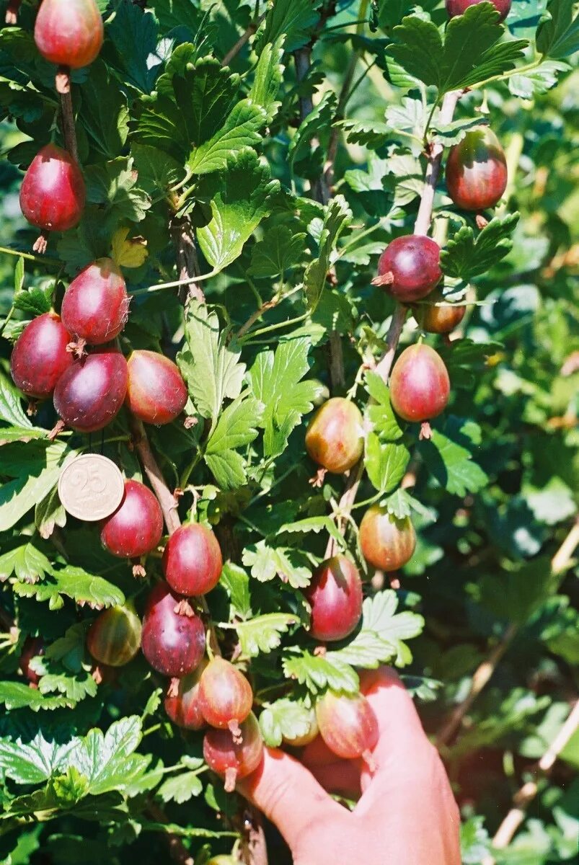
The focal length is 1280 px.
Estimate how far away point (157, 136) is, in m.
0.41
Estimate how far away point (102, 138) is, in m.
0.41
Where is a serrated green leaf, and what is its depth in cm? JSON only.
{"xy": [210, 362], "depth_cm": 42.6}
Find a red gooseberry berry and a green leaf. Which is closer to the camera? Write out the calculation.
Red gooseberry berry: pixel (52, 193), depth ≈ 38.5 cm
Green leaf: pixel (456, 49), depth ≈ 42.5 cm
Depths: 38.5 < 42.5
Closer: red gooseberry berry
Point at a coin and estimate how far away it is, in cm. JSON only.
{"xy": [91, 487], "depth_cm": 40.8}
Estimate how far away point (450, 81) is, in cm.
43.9
